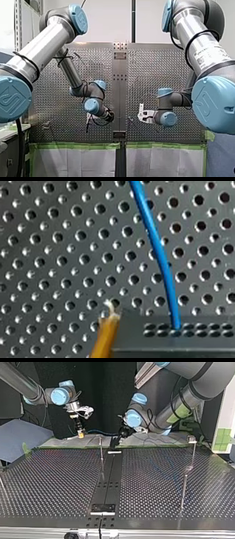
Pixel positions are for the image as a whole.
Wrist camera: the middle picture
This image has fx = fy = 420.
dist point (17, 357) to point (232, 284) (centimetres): 20.9
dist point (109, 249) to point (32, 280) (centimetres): 7.5
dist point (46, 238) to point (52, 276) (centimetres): 3.3
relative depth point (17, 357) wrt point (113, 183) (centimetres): 6.9
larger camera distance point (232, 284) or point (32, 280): point (32, 280)
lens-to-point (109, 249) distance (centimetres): 34.9
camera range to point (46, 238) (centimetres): 36.3
